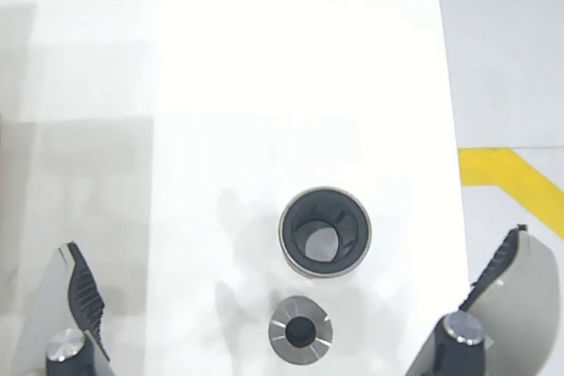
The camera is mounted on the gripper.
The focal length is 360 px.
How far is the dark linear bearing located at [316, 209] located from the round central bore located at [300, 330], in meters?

Approx. 0.074 meters.

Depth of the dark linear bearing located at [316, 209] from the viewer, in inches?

Approx. 8.9 inches.

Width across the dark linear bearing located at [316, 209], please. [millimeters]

Approx. 51 millimeters.

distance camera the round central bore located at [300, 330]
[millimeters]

Approx. 210 millimeters.

